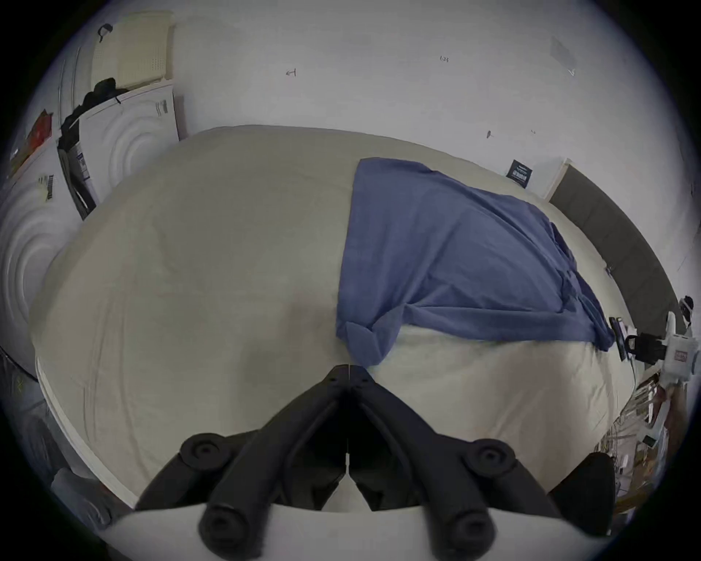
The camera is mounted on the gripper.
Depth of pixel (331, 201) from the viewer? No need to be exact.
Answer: Roughly 13 inches from the viewpoint.
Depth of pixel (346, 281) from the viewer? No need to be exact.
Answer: Roughly 9 inches from the viewpoint.
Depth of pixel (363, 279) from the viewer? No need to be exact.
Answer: Roughly 9 inches from the viewpoint.
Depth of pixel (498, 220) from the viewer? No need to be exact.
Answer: Roughly 15 inches from the viewpoint.
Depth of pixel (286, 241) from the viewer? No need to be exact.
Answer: Roughly 10 inches from the viewpoint.
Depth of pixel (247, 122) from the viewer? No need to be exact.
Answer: Roughly 29 inches from the viewpoint.
